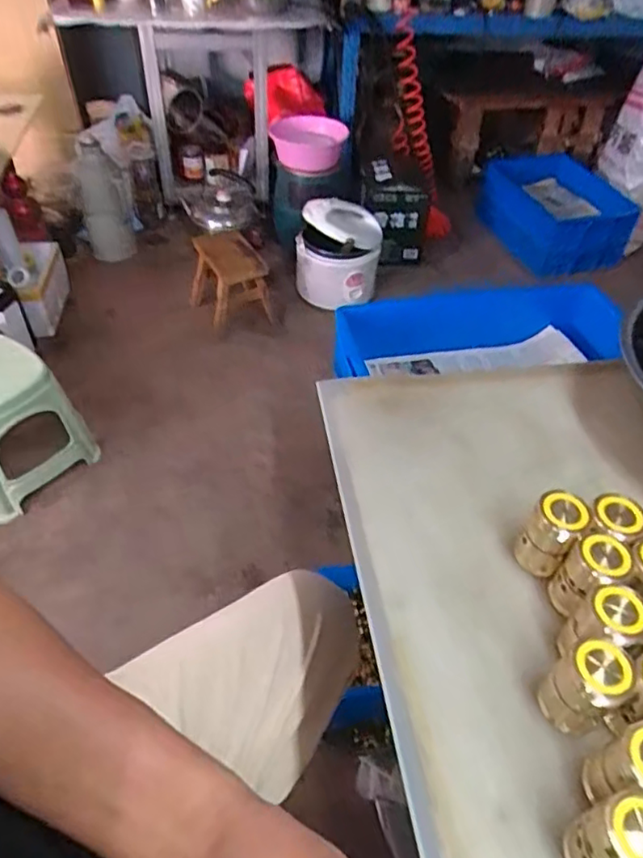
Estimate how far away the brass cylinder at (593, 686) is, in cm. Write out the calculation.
Endpoints: (543, 715), (627, 653)
Real size: about 6.5 cm
Apparent size = sqrt((627 - 543)^2 + (715 - 653)^2) = 104 px
Focal length: about 600 px
Distance = focal length * real size / apparent size = 600 * 6.5 / 104 = 37.5 cm
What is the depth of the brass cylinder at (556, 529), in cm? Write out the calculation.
Endpoints: (575, 495), (527, 572)
Real size: about 6.8 cm
Apparent size = sqrt((575 - 527)^2 + (572 - 495)^2) = 91 px
Distance = focal length * real size / apparent size = 600 * 6.8 / 91 = 44.8 cm
